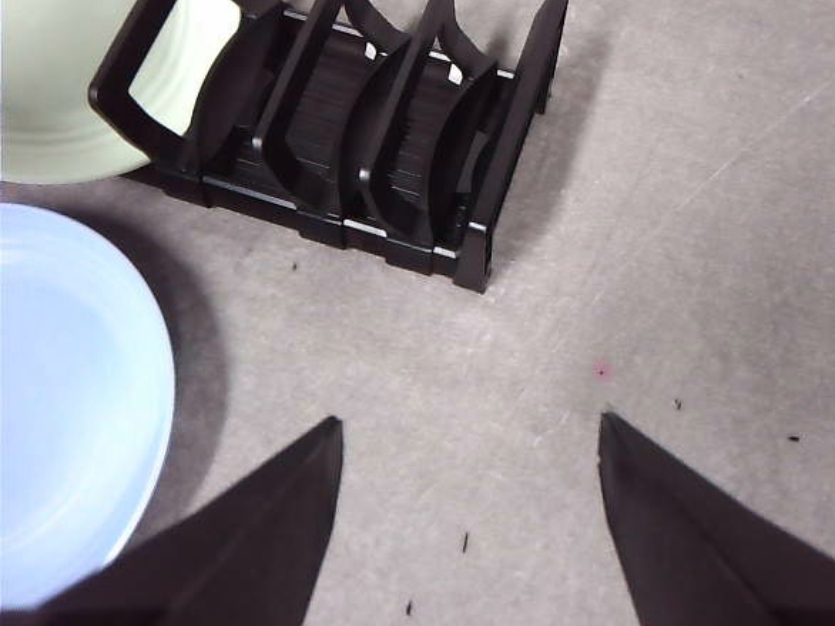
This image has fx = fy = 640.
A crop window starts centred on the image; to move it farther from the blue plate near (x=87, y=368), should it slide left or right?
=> right
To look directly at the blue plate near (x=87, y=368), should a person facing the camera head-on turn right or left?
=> right
